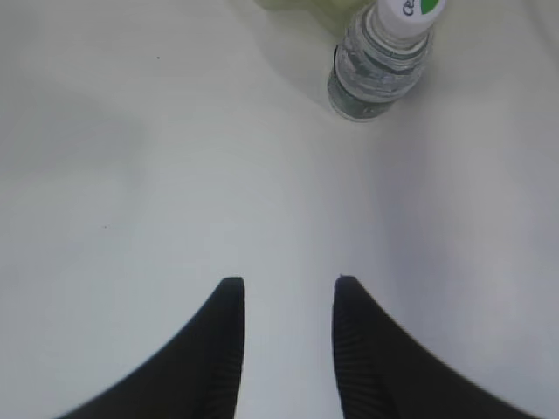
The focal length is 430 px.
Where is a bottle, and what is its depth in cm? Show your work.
Location: (381, 57)
Opposite edges: (340, 42), (424, 68)
Span in the image = √((424 − 340)² + (68 − 42)²) = 88 px
Physical span ≈ 5.7 cm
Depth = focal length × physical span ÷ span in the image = 430 × 5.7 ÷ 88 = 27.9 cm
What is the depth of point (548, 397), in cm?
37.5
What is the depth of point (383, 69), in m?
0.264
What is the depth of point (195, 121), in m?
0.396
